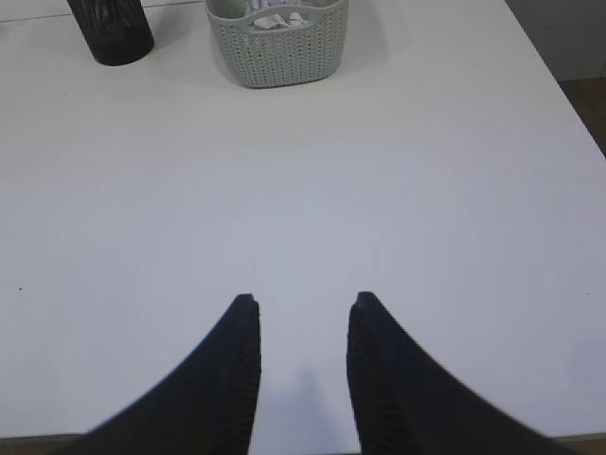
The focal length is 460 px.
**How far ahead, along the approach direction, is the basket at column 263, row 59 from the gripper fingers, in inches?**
Approximately 16.3 inches.

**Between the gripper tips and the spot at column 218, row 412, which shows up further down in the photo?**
The spot at column 218, row 412.

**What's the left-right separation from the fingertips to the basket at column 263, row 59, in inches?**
Left 1.2 inches.

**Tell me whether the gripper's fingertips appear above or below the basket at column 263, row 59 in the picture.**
Below.

